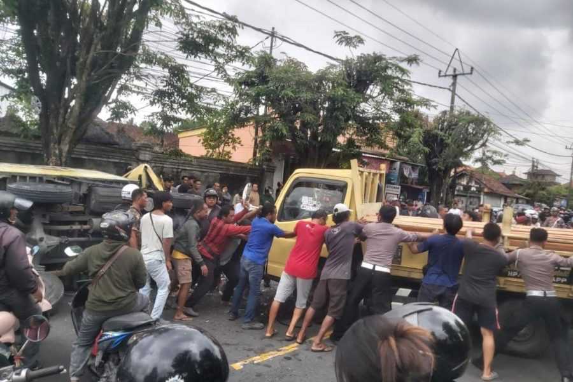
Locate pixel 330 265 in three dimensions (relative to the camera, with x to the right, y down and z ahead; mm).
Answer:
(514, 862, 5090)

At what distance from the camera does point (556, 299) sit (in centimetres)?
435

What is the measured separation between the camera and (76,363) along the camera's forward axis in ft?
11.2

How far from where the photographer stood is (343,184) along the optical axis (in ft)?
19.4

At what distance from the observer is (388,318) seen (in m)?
1.41

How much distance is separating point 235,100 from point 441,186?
38.3 ft

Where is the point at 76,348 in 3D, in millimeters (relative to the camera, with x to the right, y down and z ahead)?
(-1648, 1234, 3428)

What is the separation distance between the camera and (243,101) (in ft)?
46.5

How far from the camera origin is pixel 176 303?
20.8ft

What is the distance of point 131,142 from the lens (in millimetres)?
14594

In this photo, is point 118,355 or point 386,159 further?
point 386,159

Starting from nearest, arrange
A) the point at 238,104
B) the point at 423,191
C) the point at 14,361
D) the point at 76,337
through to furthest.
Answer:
the point at 14,361
the point at 76,337
the point at 238,104
the point at 423,191

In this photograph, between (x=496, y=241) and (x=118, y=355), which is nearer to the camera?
(x=118, y=355)

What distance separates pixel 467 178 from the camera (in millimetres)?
31844

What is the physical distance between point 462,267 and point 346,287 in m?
1.36

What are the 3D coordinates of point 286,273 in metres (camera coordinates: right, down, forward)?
(0.00, 1.01, 5.36)

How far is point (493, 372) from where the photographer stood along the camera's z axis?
15.2 feet

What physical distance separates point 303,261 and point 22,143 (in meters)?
9.23

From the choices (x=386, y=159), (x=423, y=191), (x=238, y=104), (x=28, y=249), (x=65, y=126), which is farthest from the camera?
(x=423, y=191)

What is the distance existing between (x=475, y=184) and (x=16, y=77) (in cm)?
3415

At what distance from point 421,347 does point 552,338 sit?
155 inches

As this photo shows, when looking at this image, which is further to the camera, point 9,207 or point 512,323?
point 512,323

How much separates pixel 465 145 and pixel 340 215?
16.1 m
